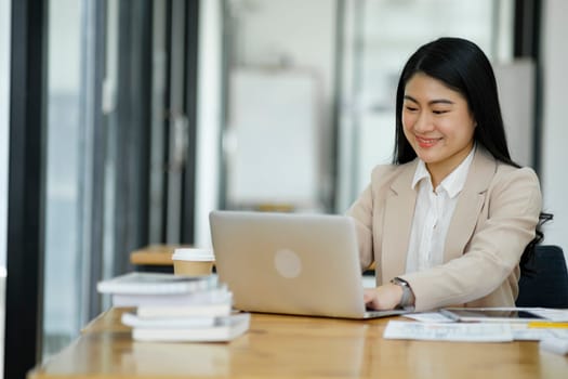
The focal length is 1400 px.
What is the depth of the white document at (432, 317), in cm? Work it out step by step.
Edge pixels: (402, 315), (455, 320)
Real span ≈ 10.9 cm
Span in the image = √((455 - 402)² + (320 - 315)²) = 53 px
Distance = focal length × real span / span in the image = 1400 × 10.9 / 53 = 287.9 cm
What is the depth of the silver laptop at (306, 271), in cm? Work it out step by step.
Edge pixels: (233, 302), (404, 312)
Real span ≈ 34.5 cm
Span in the image = √((404 - 233)² + (312 - 302)²) = 171 px
Distance = focal length × real span / span in the image = 1400 × 34.5 / 171 = 282.5 cm
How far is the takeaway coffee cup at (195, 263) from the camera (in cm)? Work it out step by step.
Edge pixels: (172, 259), (214, 259)
Real span ≈ 9.5 cm
Span in the image = 214 - 172 = 42 px
Distance = focal length × real span / span in the image = 1400 × 9.5 / 42 = 316.7 cm
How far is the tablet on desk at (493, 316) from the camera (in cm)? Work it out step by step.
Edge pixels: (444, 314), (537, 315)
Real span ≈ 19.5 cm
Span in the image = √((537 - 444)² + (315 - 314)²) = 93 px
Distance = focal length × real span / span in the image = 1400 × 19.5 / 93 = 293.5 cm
